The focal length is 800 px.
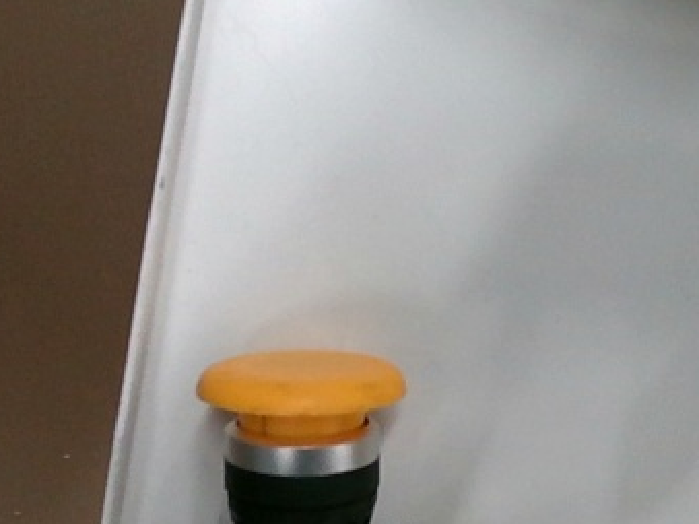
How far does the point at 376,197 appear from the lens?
0.200 m

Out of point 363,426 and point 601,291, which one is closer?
point 363,426

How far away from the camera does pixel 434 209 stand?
0.656ft

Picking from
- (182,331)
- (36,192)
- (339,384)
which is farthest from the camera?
(36,192)

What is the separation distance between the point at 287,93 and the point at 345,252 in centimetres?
4.1

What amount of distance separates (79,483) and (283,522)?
24.6 centimetres

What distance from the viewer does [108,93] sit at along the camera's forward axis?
37.4 cm

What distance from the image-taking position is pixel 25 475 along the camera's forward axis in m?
0.371

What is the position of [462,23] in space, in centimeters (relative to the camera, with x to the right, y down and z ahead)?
(2.9, -6.0, 20.2)

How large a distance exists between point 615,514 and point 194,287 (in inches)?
4.81

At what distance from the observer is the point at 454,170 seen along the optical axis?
201mm

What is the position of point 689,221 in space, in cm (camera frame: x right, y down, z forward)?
(8.9, -1.1, 20.3)

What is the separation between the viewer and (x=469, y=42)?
0.662ft

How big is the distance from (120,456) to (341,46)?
11.4 centimetres

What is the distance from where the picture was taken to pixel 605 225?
7.96 inches

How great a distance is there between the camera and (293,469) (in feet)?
0.521

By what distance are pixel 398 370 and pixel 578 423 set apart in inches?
2.14

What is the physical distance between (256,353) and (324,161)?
0.051m

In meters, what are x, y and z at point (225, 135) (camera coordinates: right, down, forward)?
(-0.030, -0.031, 0.199)

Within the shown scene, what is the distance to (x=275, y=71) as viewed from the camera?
200 mm

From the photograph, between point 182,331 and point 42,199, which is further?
point 42,199

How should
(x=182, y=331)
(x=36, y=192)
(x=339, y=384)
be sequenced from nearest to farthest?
(x=339, y=384) < (x=182, y=331) < (x=36, y=192)

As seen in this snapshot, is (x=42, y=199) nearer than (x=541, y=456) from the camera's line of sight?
No
